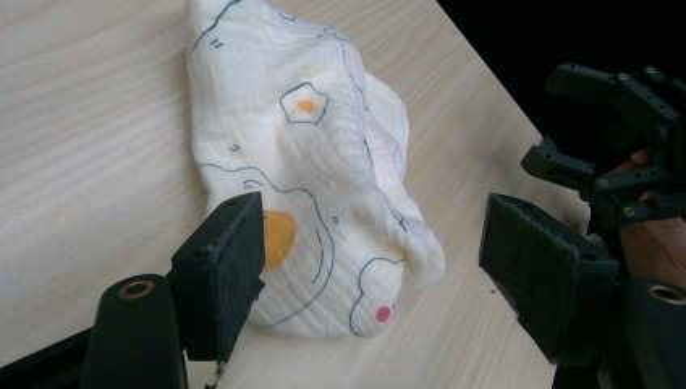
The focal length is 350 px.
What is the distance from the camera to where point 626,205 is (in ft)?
0.74

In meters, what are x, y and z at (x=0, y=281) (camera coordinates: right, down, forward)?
(-0.123, 0.031, 0.125)

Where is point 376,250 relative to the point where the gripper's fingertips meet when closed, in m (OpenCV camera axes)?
(0.005, 0.018, 0.045)

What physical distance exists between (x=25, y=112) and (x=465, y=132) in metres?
0.29

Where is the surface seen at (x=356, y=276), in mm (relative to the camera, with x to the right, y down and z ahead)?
(6, 36, 154)

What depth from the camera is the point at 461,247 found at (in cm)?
25.6

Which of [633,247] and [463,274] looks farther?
[633,247]

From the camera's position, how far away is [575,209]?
0.36 meters

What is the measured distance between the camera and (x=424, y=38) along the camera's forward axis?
0.33 meters

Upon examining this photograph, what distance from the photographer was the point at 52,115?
0.494 feet

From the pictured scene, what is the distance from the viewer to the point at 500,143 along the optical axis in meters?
0.33

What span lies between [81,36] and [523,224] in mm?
207

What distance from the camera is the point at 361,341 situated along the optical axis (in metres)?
0.19

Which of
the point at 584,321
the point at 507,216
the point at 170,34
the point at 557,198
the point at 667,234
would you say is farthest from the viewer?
the point at 557,198

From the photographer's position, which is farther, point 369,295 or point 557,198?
point 557,198

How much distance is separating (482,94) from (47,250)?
35.3 centimetres

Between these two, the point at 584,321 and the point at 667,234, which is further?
the point at 667,234

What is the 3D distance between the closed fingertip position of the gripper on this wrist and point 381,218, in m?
0.04

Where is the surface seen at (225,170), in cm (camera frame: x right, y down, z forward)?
(-5.5, -1.1, 16.3)

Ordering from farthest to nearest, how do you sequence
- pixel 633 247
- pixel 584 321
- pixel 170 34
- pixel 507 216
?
pixel 633 247 > pixel 170 34 > pixel 507 216 > pixel 584 321

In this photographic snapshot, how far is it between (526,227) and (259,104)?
13.3 cm

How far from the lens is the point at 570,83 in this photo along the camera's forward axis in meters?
0.28

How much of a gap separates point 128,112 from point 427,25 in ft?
0.93

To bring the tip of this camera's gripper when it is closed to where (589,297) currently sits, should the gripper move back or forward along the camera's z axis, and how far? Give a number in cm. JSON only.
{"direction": "back", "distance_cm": 4.5}

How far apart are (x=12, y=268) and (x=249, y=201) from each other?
0.10 m

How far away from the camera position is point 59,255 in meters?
0.14

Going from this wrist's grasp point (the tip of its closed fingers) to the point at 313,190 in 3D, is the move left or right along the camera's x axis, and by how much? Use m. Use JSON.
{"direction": "left", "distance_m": 0.023}
